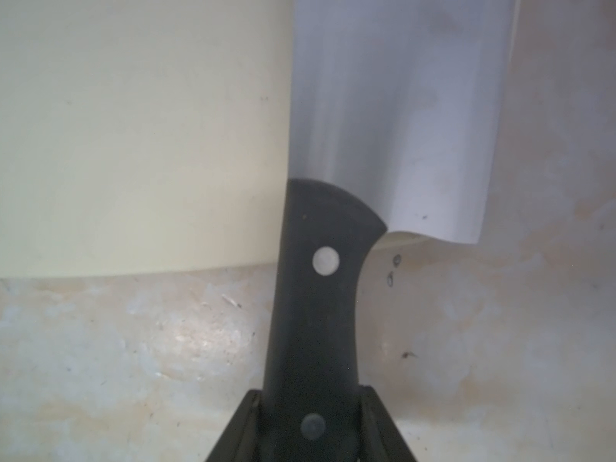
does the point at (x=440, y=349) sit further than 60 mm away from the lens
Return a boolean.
true

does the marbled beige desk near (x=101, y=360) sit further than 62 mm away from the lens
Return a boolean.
true

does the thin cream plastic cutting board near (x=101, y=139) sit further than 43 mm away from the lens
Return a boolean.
true

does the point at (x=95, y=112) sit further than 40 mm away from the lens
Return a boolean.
true

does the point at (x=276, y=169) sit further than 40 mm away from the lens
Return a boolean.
true

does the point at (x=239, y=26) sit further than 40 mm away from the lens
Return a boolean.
true

